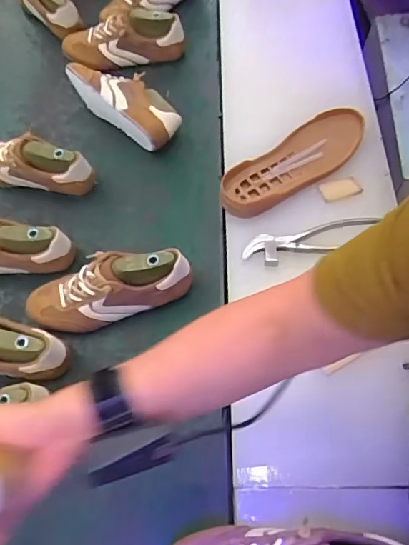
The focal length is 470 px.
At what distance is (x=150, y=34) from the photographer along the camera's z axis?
2.888 ft

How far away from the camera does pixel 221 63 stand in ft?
3.28

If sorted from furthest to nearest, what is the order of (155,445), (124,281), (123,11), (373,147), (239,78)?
(239,78) > (123,11) > (373,147) > (124,281) > (155,445)

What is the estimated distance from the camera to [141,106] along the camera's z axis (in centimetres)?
78.7

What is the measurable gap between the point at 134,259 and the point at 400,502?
1.383 ft

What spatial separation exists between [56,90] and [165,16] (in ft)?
0.90

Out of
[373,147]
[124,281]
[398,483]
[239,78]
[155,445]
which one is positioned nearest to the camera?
[155,445]

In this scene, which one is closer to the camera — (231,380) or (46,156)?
(231,380)

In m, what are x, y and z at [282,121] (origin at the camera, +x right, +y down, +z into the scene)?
(0.184, -0.356, 1.106)

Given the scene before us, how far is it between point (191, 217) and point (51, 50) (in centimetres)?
53.8

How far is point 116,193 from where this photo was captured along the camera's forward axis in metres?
0.79

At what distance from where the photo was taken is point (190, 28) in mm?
937

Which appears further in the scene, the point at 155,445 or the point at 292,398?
the point at 292,398

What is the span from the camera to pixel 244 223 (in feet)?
2.24

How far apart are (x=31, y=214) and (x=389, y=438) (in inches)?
25.03

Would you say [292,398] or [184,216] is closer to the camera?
[292,398]

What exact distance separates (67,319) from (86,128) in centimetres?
37.0

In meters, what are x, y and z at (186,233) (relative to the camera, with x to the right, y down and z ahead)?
(-0.029, -0.063, 0.754)

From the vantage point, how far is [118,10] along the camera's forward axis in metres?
0.91

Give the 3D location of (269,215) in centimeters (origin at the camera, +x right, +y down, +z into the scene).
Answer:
(9.4, -8.3, 68.3)

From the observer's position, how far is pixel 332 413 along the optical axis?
52.7 cm

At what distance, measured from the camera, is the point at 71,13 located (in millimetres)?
931

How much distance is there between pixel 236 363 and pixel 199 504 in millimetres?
247
